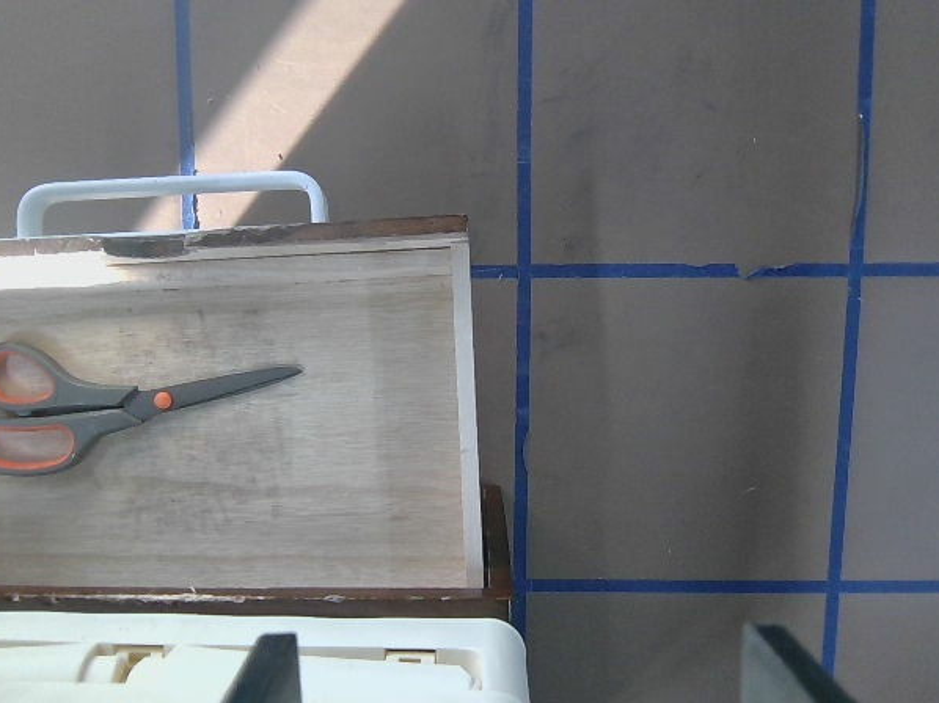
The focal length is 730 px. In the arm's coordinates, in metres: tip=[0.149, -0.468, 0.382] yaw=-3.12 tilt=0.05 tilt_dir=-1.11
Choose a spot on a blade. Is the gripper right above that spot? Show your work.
Blade: pixel (192, 393)
Spot straight below the gripper: (493, 424)
Offset right in the image: about -0.174 m
Offset up in the image: about 0.037 m
Image right, in the arm's axes = (cos(yaw), sin(yaw)) = (cos(-3.12), sin(-3.12)) = (-1.000, -0.022)
Image up, in the arm's axes = (-sin(yaw), cos(yaw)) = (0.022, -1.000)
Move = offset right * image right + offset up * image up = -0.174 * (-1.000, -0.022) + 0.037 * (0.022, -1.000) = (0.175, -0.033) m
Target = tip + move = (0.149, -0.468) + (0.175, -0.033) = (0.324, -0.501) m
Length of the move = sqrt(0.175^2 + (-0.033)^2) = 0.178 m
Lined up (within 0.02 m)? 0.178 >= 0.02, so no
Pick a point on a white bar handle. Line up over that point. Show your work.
White bar handle: pixel (41, 196)
Spot straight below the gripper: (493, 424)
Offset right in the image: about -0.239 m
Offset up in the image: about 0.145 m
Image right, in the arm's axes = (cos(yaw), sin(yaw)) = (cos(-3.12), sin(-3.12)) = (-1.000, -0.022)
Image up, in the arm's axes = (-sin(yaw), cos(yaw)) = (0.022, -1.000)
Move = offset right * image right + offset up * image up = -0.239 * (-1.000, -0.022) + 0.145 * (0.022, -1.000) = (0.242, -0.140) m
Target = tip + move = (0.149, -0.468) + (0.242, -0.140) = (0.391, -0.608) m
Length of the move = sqrt(0.242^2 + (-0.140)^2) = 0.280 m
Lined up already (within 0.02 m)? 0.280 >= 0.02, so no
